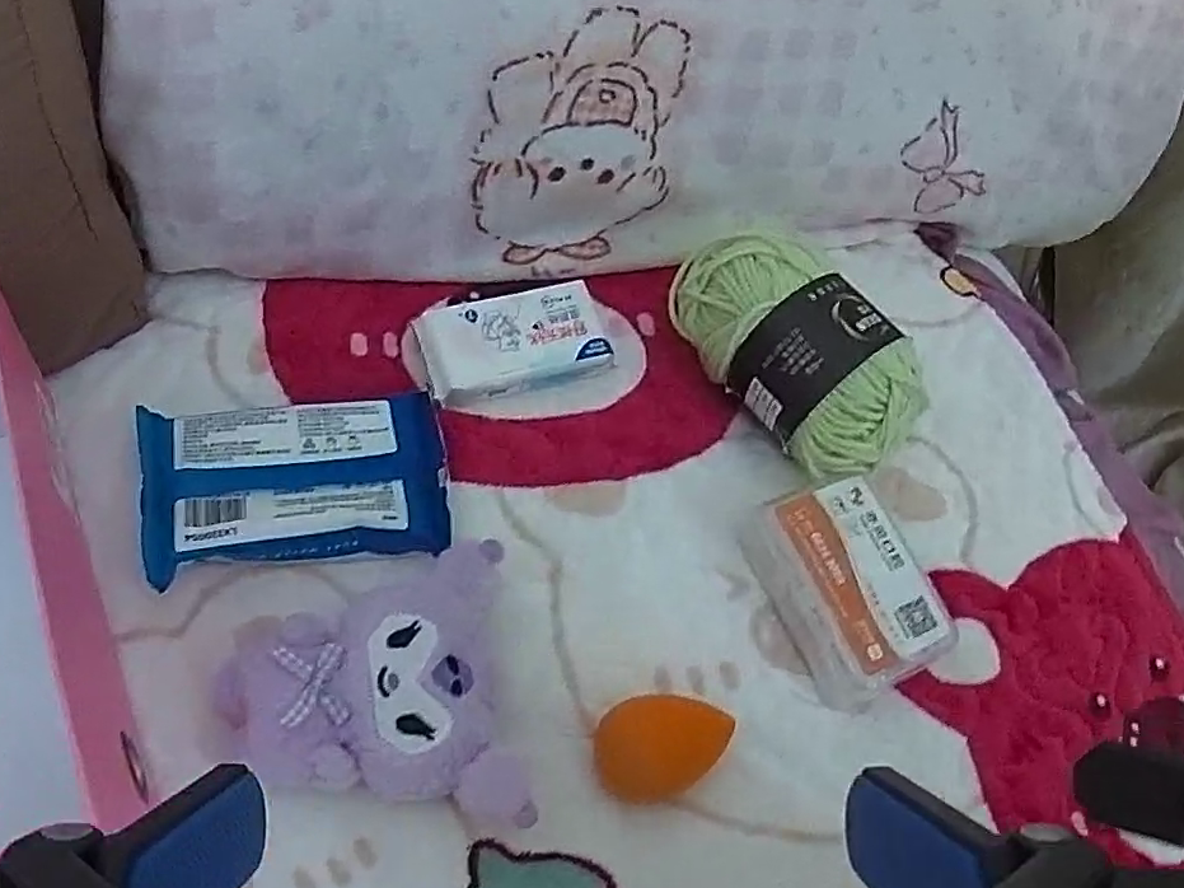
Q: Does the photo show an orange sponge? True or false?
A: True.
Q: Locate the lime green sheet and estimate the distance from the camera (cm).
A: This photo doesn't show any lime green sheet.
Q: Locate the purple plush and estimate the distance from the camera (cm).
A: [377, 693], 31.6 cm
